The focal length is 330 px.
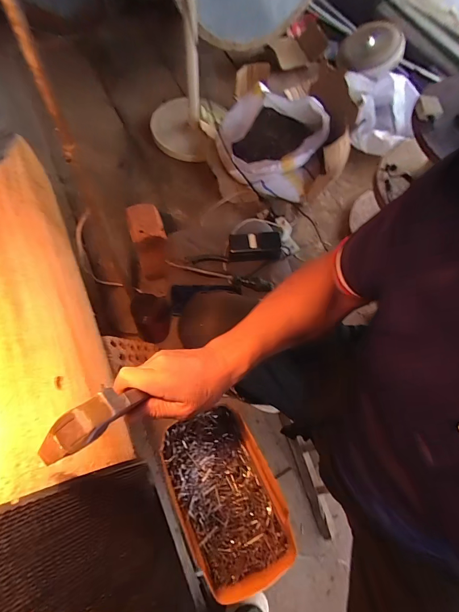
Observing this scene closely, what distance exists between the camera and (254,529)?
416 millimetres

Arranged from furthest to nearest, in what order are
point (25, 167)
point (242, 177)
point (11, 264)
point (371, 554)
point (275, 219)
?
point (242, 177)
point (275, 219)
point (25, 167)
point (371, 554)
point (11, 264)

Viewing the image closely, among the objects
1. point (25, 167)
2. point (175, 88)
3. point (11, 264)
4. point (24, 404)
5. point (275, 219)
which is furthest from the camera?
point (175, 88)

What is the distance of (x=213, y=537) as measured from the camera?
1.354 feet

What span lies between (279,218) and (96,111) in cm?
91.9

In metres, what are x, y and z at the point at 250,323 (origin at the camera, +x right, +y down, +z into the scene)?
(0.027, 0.022, 0.418)

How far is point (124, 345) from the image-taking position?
750mm

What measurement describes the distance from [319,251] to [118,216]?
687 millimetres

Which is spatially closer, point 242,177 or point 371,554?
point 371,554

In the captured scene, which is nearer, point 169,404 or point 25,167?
point 169,404

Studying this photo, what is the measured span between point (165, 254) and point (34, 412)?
0.596m

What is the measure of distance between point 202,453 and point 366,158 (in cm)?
111.9

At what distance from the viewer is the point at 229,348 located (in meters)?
0.400

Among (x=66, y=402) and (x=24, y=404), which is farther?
(x=66, y=402)

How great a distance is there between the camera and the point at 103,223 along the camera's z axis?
106.0cm

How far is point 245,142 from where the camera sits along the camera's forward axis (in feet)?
3.953

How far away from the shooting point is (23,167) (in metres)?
0.540

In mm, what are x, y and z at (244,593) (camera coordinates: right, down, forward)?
(17, 323, 367)

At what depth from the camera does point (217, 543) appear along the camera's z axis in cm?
41.0

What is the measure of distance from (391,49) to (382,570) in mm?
1734

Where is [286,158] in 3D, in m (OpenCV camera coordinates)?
(0.170, -0.442, 0.980)

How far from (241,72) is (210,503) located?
145.5 centimetres

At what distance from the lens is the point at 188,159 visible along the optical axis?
4.009 feet
